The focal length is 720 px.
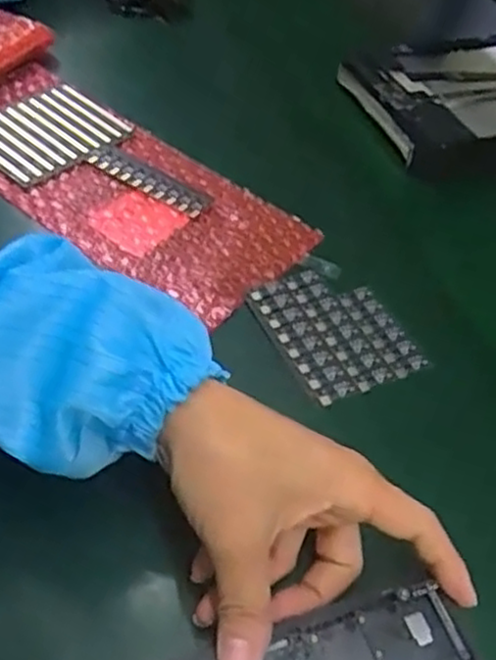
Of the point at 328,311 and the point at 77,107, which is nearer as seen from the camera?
the point at 328,311

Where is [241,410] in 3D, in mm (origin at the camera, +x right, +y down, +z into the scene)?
(-3, 33, 285)

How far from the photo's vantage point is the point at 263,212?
0.48m

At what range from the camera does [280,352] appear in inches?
16.01

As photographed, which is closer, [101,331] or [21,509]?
[101,331]

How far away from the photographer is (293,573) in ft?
1.04

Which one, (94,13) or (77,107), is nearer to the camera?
(77,107)

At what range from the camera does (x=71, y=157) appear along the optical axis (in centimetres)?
51.7

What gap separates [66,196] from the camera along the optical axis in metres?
0.48

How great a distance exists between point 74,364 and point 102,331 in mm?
16

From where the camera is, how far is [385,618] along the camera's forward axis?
0.28m

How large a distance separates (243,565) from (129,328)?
10.1 cm

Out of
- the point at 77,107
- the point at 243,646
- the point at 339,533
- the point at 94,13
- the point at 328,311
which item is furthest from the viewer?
the point at 94,13

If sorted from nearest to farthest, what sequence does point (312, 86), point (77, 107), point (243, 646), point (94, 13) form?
point (243, 646) < point (77, 107) < point (312, 86) < point (94, 13)

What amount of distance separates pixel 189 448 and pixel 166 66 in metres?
0.59

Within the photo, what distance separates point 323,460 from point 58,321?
11.9cm

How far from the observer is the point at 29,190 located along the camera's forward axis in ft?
1.58

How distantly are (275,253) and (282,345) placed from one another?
0.07 metres

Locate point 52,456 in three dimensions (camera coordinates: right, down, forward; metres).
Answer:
(-0.080, 0.052, 0.292)

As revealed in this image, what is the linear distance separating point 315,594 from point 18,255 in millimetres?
194

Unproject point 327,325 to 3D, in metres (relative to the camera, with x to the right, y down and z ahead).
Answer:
(0.047, -0.002, 0.424)

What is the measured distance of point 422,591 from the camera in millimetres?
290

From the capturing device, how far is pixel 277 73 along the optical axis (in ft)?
2.19
